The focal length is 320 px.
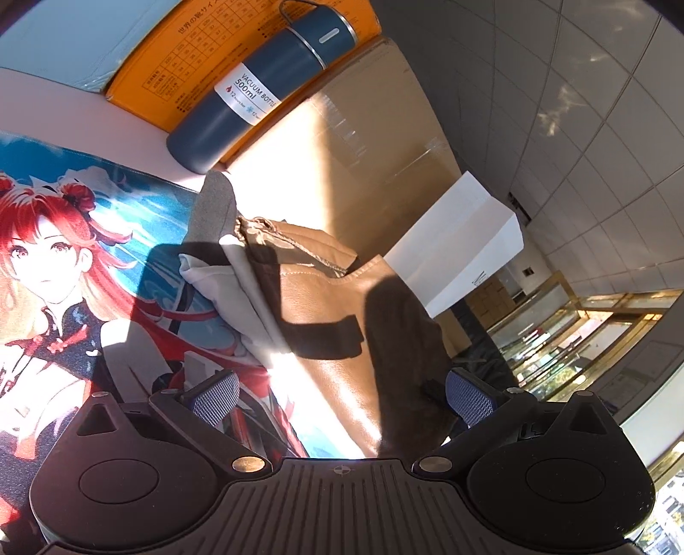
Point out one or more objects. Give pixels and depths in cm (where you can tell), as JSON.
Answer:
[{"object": "pale grey garment", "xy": [240, 278], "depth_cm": 20.7}, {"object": "anime-print mat", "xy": [64, 256]}, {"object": "dark blue vacuum bottle", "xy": [257, 90], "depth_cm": 25.1}, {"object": "cardboard box", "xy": [364, 141], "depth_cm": 40.0}, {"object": "orange box", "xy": [184, 56], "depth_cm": 21.9}]

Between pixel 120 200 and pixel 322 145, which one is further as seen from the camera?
pixel 322 145

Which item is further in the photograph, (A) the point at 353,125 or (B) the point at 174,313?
(A) the point at 353,125

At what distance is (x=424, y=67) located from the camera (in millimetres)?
3402

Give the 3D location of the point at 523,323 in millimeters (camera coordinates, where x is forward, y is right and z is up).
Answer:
(3734, 2359, -391)

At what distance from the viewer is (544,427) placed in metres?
0.078

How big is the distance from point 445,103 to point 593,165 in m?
2.553

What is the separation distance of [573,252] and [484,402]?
421.6cm

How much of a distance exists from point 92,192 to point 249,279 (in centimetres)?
12.4

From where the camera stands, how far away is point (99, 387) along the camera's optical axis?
9.5cm

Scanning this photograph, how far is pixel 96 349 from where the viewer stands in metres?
0.104

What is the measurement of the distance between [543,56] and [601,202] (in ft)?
4.512

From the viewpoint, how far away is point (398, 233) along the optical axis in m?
0.568

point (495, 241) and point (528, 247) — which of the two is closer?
point (495, 241)

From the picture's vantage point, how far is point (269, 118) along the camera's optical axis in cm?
34.7

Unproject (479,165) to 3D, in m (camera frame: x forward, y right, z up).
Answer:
(4.325, 2.082, 1.975)

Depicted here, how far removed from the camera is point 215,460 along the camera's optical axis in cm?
6.1

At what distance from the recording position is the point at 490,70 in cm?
228.3
